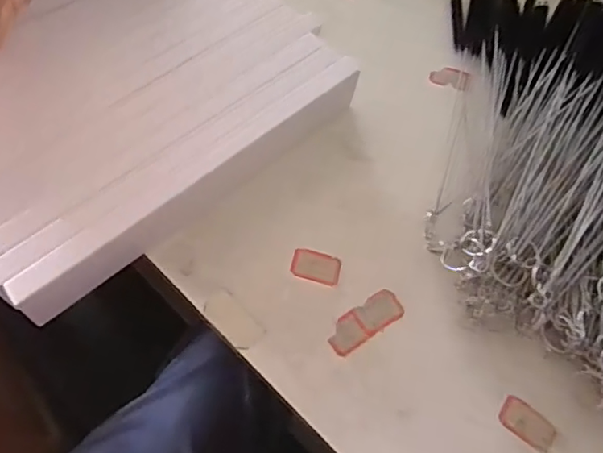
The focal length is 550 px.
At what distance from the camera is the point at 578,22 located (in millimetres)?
510

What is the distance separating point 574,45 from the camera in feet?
1.63

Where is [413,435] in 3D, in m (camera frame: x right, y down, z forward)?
(0.074, 0.139, 0.397)

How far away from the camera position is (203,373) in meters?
0.53

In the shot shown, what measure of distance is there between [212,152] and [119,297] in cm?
77.0

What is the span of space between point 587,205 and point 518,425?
0.17m

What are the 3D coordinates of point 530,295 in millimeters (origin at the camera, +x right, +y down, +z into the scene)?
(159, 47, 411)

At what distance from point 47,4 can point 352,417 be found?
1.269 feet

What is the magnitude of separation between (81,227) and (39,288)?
0.05 metres

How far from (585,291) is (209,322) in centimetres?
26.8

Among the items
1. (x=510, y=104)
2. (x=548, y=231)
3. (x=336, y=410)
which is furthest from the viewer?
(x=510, y=104)

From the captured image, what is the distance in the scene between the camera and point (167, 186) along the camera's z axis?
1.274ft

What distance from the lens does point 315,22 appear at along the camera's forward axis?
1.526 feet

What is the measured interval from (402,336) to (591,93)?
0.26 metres

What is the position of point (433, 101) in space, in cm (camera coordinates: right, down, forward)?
(11.9, -11.4, 50.7)

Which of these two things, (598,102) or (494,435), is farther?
(598,102)

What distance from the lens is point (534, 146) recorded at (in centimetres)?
46.7

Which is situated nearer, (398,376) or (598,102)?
(398,376)

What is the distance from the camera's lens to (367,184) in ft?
1.53

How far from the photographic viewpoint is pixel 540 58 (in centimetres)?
51.4

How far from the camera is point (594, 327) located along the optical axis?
16.01 inches

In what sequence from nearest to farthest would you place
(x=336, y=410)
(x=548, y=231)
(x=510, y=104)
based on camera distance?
1. (x=336, y=410)
2. (x=548, y=231)
3. (x=510, y=104)

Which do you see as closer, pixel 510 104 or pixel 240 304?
pixel 240 304
